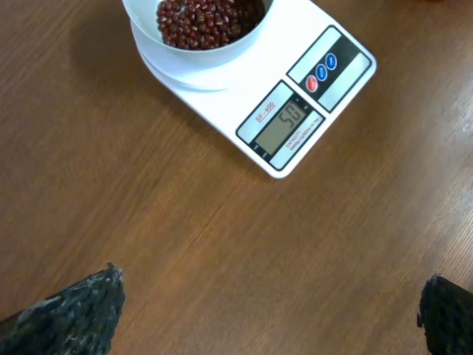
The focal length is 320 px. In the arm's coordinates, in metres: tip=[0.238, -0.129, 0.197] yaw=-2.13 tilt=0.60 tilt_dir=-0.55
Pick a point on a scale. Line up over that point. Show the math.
Scale: pixel (271, 98)
Spot straight below the gripper: (277, 245)
Error right in the picture: about -0.007 m
Error up in the picture: about 0.135 m
Picture right, in the arm's axes = (cos(yaw), sin(yaw)) = (cos(-2.13), sin(-2.13)) = (-0.531, -0.848)
Picture up, in the arm's axes = (-sin(yaw), cos(yaw)) = (0.848, -0.531)
Move = error right * picture right + error up * picture up = -0.007 * (-0.531, -0.848) + 0.135 * (0.848, -0.531) = (0.118, -0.066) m
Target = tip + move = (0.238, -0.129) + (0.118, -0.066) = (0.356, -0.195) m
Length of the move = sqrt(0.118^2 + (-0.066)^2) = 0.135 m
Lined up already (within 0.02 m)? 0.135 >= 0.02, so no
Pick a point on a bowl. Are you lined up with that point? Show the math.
Bowl: pixel (144, 16)
Spot straight below the gripper: (277, 245)
Error right in the picture: about -0.108 m
Error up in the picture: about 0.185 m
Picture right, in the arm's axes = (cos(yaw), sin(yaw)) = (cos(-2.13), sin(-2.13)) = (-0.531, -0.848)
Picture up, in the arm's axes = (-sin(yaw), cos(yaw)) = (0.848, -0.531)
Move = error right * picture right + error up * picture up = -0.108 * (-0.531, -0.848) + 0.185 * (0.848, -0.531) = (0.214, -0.007) m
Target = tip + move = (0.238, -0.129) + (0.214, -0.007) = (0.452, -0.136) m
Length of the move = sqrt(0.214^2 + (-0.007)^2) = 0.214 m
Lined up (within 0.02 m)? 0.214 >= 0.02, so no
